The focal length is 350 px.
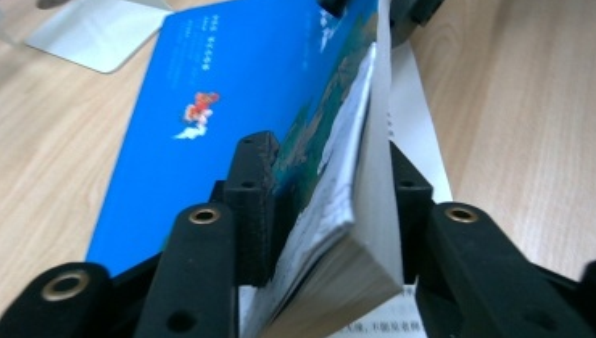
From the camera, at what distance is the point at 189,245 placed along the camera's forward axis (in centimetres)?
6.6

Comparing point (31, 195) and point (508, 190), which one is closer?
point (508, 190)

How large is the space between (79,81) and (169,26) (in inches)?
3.93

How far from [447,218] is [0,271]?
0.789 ft

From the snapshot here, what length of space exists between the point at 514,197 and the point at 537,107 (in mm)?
62

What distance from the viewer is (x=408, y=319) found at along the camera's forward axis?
0.496ft

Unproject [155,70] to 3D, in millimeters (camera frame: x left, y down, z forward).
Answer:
(92, -64, 223)

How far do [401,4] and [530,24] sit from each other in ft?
0.484

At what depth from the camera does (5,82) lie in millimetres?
297

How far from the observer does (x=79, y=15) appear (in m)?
0.337

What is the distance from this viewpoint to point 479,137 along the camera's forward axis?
0.194 m

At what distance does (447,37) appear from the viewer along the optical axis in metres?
0.240

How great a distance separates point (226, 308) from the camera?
5.2 cm

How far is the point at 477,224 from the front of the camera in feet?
0.242

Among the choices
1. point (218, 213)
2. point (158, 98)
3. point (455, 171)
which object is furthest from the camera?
point (158, 98)

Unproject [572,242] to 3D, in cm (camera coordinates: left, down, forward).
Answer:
(-12.3, 3.3, 15.8)

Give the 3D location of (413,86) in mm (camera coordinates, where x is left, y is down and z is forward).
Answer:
(-72, -52, 221)

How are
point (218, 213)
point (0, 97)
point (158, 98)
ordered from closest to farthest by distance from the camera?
point (218, 213) < point (158, 98) < point (0, 97)

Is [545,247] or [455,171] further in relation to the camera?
[455,171]

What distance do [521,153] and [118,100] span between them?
0.877ft

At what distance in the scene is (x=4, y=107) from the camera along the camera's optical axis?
0.914 ft

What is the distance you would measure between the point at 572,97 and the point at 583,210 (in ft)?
0.236
